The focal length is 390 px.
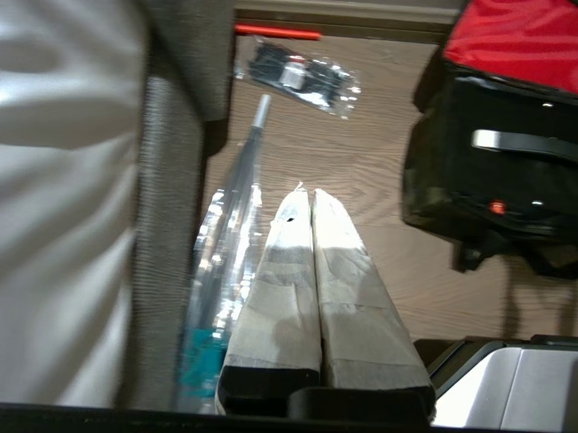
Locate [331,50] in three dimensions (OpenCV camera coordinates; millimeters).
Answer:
(79, -315, 743)

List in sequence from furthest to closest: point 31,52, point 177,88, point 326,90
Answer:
point 326,90 > point 177,88 > point 31,52

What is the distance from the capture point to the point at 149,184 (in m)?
0.384

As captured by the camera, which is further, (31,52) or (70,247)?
(70,247)

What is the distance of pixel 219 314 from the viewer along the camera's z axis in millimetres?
590

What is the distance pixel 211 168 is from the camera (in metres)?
0.707

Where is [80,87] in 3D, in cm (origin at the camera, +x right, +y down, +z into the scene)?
(-14.1, -8.7, 25.5)

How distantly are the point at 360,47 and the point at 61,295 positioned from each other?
68.5 centimetres

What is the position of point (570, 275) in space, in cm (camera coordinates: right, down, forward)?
(44.0, 9.3, 62.3)

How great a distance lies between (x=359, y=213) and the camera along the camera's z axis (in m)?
0.696

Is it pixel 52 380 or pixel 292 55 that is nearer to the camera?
pixel 52 380

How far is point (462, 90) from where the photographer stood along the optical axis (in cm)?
57.5

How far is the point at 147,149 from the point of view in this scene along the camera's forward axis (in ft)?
1.264

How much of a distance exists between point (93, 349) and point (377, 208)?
0.525 m

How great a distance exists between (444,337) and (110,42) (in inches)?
25.20

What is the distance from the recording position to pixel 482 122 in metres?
0.569

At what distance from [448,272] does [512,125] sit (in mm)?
256

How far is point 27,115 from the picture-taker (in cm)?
20.5

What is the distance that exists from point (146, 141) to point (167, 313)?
0.210 metres

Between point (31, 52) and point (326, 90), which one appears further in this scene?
point (326, 90)

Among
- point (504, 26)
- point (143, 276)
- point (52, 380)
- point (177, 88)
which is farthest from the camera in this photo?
point (504, 26)

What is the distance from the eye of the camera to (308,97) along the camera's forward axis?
2.391 ft

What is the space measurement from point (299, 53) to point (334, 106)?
12.2 cm
